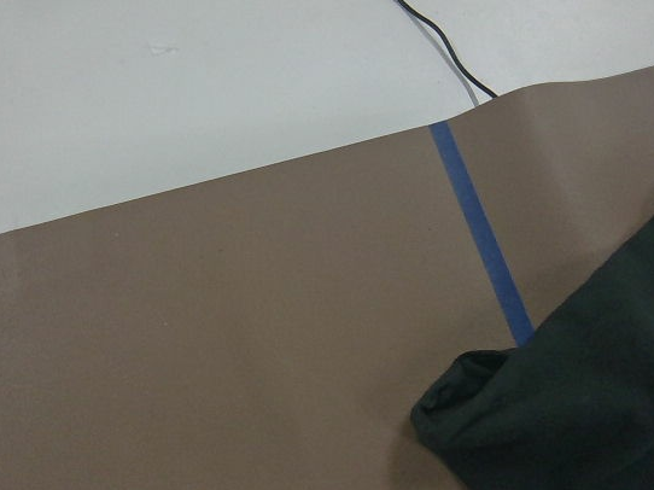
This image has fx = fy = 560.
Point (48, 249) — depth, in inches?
Maybe 11.7 in.
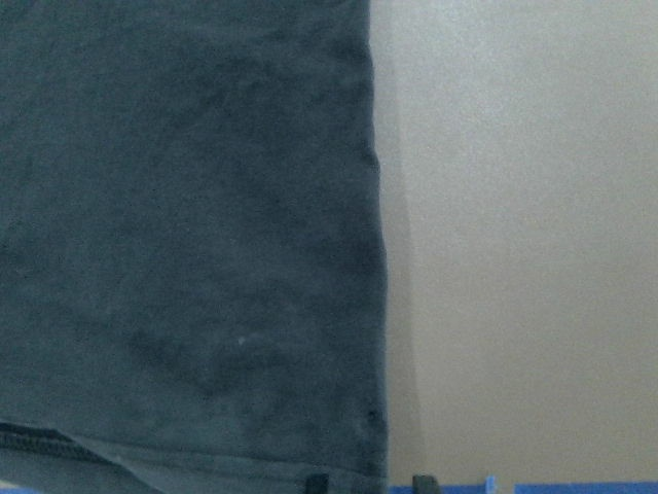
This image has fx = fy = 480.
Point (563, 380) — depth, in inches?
Maybe 6.5 in.
